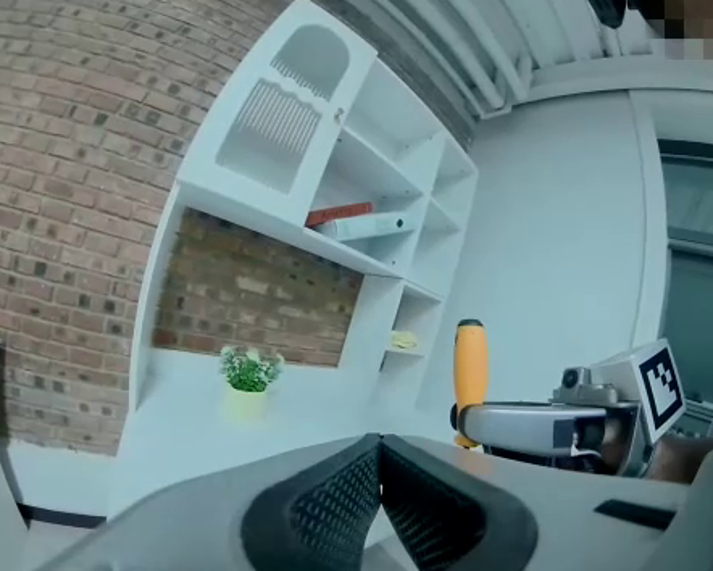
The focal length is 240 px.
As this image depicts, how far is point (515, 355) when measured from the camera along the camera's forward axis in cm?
93.1

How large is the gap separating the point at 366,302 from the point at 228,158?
2.194 ft

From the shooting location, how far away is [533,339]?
0.896 m

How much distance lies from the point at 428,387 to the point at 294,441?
2.897 feet

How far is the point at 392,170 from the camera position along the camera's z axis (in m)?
0.780

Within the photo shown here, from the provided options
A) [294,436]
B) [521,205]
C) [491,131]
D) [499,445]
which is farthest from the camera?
[491,131]

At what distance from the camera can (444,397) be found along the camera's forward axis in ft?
3.644

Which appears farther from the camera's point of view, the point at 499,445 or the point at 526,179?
the point at 526,179

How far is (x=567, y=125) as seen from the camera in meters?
1.004

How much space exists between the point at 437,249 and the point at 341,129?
2.164ft

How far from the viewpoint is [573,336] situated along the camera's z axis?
77.4 cm

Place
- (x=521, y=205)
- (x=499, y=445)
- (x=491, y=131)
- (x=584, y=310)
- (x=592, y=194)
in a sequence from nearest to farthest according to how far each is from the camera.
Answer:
(x=499, y=445), (x=584, y=310), (x=592, y=194), (x=521, y=205), (x=491, y=131)

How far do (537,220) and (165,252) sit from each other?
1486 mm

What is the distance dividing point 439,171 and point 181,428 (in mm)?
1350

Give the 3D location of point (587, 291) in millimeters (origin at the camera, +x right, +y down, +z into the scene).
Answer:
(968, -3, 776)

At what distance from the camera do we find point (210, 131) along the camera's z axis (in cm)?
44.2

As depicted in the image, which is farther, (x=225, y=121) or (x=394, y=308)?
(x=394, y=308)

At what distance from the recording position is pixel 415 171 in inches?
36.71

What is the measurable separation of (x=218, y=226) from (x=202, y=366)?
0.452 meters

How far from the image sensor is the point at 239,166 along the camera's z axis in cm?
49.7

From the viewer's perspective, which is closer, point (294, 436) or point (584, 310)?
point (294, 436)

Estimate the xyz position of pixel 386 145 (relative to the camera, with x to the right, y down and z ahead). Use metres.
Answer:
(0.122, -0.618, 1.010)

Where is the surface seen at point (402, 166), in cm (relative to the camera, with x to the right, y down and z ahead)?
(18.9, -51.2, 99.5)
